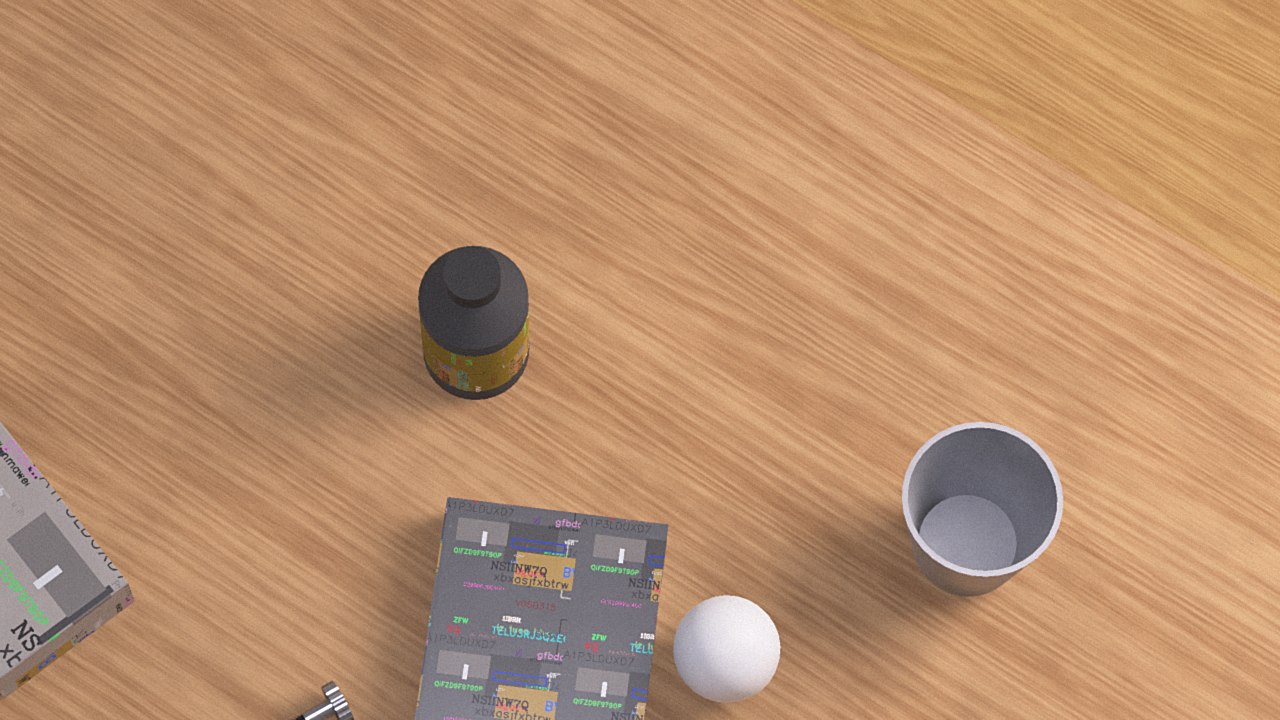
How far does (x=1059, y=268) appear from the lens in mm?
2234

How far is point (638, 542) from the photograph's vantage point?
7.046 ft

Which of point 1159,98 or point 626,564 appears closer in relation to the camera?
point 626,564

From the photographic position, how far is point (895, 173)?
2.25m

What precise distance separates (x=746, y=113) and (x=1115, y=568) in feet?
1.08

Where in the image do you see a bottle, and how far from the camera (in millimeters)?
[474,322], 2111 millimeters

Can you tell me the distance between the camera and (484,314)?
210.9cm

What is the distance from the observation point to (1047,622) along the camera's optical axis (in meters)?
2.17

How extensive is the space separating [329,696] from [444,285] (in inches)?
8.90

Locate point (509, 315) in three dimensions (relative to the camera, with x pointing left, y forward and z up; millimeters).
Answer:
(69, 2119, 23)

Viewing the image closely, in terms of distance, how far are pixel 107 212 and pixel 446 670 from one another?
33.2 cm

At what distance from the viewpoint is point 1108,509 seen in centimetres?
218.9

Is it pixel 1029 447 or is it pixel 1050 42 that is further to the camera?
pixel 1050 42

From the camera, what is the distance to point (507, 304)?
2.12 meters

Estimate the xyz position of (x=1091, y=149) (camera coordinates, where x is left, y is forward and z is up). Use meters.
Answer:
(-0.362, 3.225, 0.169)

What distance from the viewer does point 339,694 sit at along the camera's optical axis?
6.961 feet

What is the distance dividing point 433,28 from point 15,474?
1.163 feet

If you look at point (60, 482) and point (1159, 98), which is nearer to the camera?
point (60, 482)

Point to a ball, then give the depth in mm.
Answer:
(726,649), 2101 mm
